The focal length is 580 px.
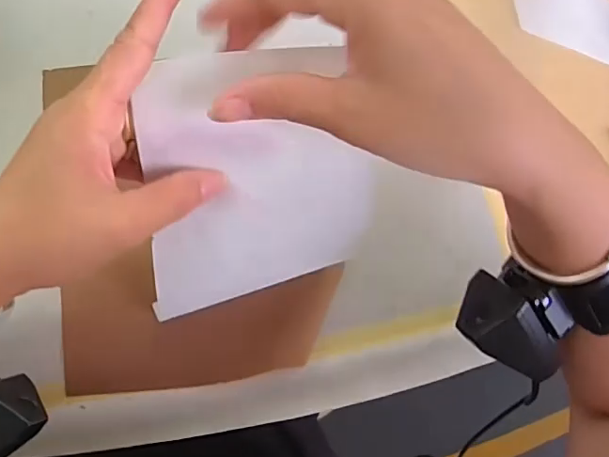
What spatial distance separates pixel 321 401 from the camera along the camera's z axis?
36.4 cm

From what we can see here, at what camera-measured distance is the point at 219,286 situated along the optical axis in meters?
0.301

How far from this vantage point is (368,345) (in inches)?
14.34

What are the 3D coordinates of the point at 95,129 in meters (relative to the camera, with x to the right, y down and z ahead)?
(-0.082, -0.040, 0.217)

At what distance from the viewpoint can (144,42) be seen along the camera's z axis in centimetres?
22.2

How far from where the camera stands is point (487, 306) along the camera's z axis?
248mm

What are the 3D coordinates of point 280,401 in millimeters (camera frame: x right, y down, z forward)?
(-12, 107, 351)

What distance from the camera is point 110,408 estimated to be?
0.307 metres

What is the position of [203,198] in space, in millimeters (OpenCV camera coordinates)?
(-45, -13, 256)

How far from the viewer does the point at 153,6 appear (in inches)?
8.81

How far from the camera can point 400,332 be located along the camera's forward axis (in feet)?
1.231

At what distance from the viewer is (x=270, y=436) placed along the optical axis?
0.479m
